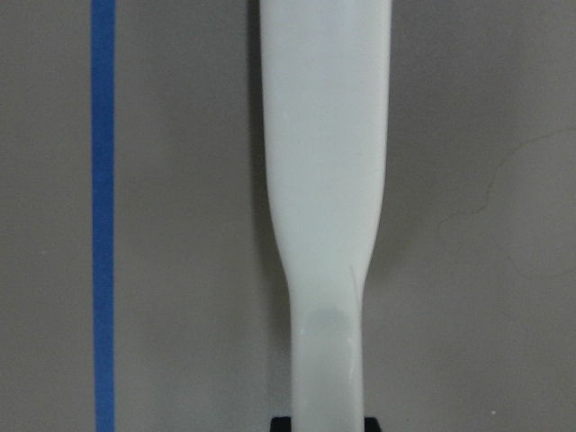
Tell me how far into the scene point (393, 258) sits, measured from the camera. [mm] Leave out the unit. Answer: 195
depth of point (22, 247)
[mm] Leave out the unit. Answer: 195
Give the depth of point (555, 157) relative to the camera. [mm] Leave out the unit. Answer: 185
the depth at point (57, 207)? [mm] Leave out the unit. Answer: 190
